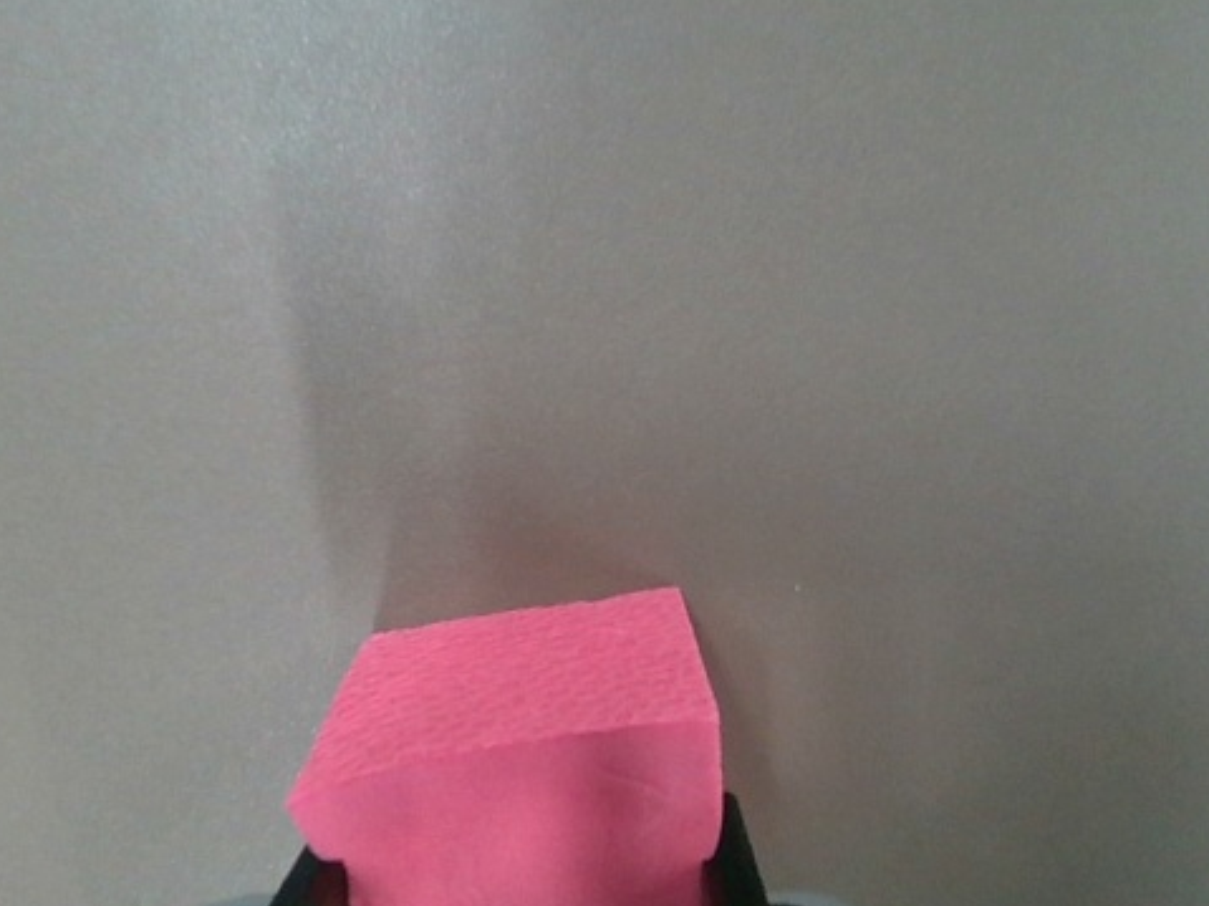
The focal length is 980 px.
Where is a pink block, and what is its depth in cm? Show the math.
Position in the image: (511, 781)
Edges: (352, 880), (717, 826)
Apparent size = √((717 − 352)² + (880 − 826)²) = 369 px
True size ≈ 4.8 cm
Depth = focal length × true size ÷ apparent size = 980 × 4.8 ÷ 369 = 12.7 cm
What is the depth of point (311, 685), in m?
0.188
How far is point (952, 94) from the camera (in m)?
0.170
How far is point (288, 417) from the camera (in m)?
0.179
